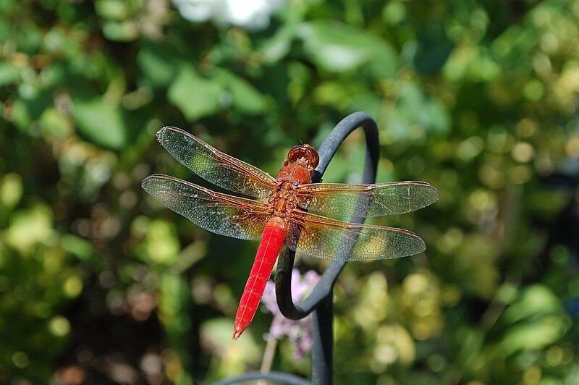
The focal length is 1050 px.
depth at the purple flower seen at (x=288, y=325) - 33.6 centimeters
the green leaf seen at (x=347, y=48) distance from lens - 45.2 centimeters
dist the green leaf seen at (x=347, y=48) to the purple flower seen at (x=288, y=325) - 15.8 centimeters
